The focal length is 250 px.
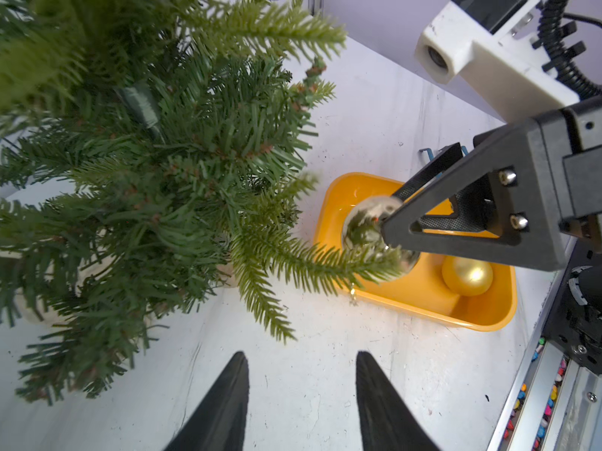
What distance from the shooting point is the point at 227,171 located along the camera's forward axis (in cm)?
13.1

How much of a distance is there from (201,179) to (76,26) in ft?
0.236

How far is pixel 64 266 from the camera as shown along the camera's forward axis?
0.116 m

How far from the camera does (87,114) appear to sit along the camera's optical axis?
13.4 centimetres

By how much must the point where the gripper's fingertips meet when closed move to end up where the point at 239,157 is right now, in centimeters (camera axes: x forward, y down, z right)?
(3.3, -8.2, -3.3)

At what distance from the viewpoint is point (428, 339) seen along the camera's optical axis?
1.096ft

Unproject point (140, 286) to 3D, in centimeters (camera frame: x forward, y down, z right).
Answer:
(11.5, 2.5, -7.2)

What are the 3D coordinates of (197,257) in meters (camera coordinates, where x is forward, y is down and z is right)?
(0.125, 0.015, -0.050)

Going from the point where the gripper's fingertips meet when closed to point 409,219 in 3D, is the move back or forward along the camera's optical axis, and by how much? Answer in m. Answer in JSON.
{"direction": "forward", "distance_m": 0.045}

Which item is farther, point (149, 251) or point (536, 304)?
point (536, 304)

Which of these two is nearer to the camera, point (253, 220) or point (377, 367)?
point (377, 367)

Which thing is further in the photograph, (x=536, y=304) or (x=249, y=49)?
(x=536, y=304)

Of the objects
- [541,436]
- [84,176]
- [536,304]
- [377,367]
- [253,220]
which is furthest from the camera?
[536,304]

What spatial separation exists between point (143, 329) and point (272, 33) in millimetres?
124

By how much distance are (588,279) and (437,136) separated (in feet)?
0.992

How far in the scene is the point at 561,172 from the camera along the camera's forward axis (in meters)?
0.110

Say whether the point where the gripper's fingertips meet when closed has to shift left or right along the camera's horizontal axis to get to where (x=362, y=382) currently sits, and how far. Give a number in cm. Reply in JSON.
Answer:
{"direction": "right", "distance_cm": 1.9}

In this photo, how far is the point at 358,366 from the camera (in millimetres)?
92

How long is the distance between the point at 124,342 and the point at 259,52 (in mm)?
124

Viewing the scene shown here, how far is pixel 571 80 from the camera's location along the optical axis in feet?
0.409

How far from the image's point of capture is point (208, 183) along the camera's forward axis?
0.402ft

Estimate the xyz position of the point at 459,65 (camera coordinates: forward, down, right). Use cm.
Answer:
(14.5, -8.8, 9.3)

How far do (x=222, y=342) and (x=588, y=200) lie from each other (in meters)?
0.350

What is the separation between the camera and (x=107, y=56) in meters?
0.117

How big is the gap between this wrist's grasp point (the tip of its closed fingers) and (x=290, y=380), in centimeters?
25.1

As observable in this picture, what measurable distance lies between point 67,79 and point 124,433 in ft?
1.118

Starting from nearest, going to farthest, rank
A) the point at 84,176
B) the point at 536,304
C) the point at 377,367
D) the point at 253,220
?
the point at 377,367 → the point at 253,220 → the point at 84,176 → the point at 536,304
